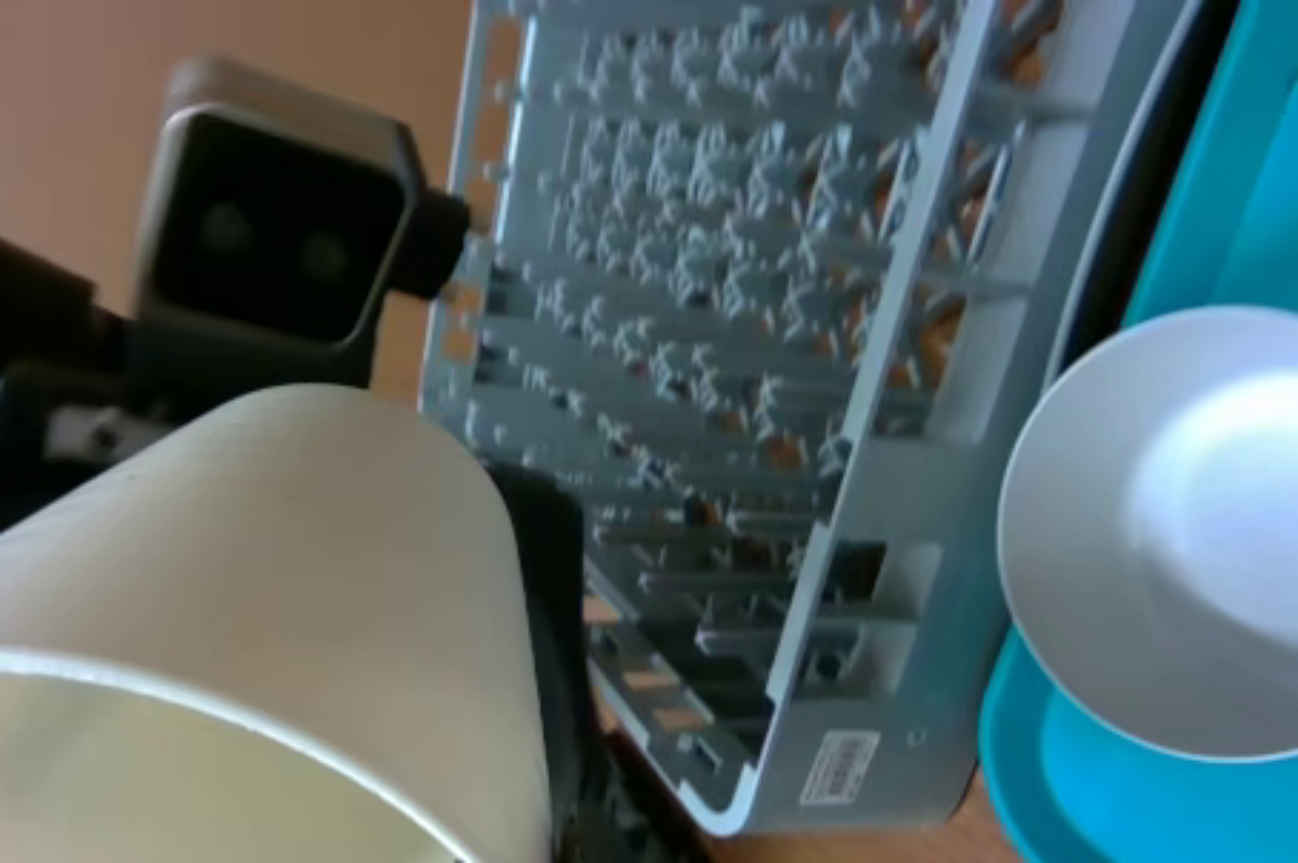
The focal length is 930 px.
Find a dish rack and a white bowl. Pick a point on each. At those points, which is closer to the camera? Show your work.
Dish rack: at (741, 332), depth ~ 48.1 cm
White bowl: at (1236, 495), depth ~ 27.7 cm
Compare the depths: 27.7 < 48.1
Answer: white bowl
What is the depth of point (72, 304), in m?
0.236
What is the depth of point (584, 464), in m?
0.615
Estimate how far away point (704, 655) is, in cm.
46.8
